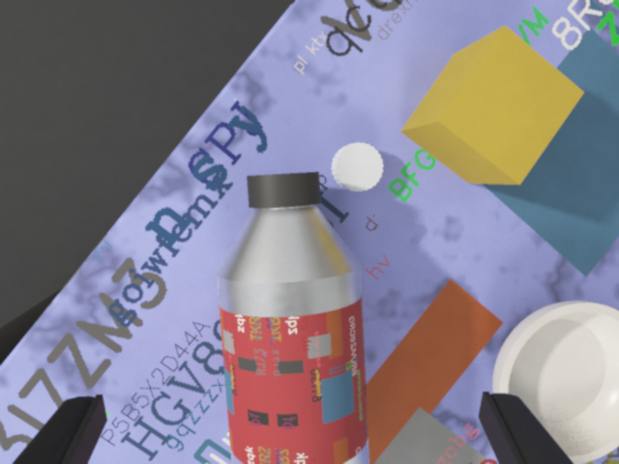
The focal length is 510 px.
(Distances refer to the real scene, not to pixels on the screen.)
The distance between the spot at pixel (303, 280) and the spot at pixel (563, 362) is 16 centimeters.
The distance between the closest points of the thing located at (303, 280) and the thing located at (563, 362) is 7 centimeters.
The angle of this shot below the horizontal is 80 degrees.
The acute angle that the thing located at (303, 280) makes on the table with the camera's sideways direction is 87 degrees.
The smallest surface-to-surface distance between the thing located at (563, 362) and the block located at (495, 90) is 7 centimeters.
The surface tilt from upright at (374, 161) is 90 degrees.
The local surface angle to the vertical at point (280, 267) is 54 degrees.
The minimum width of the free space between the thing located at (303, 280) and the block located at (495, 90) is 5 centimeters.
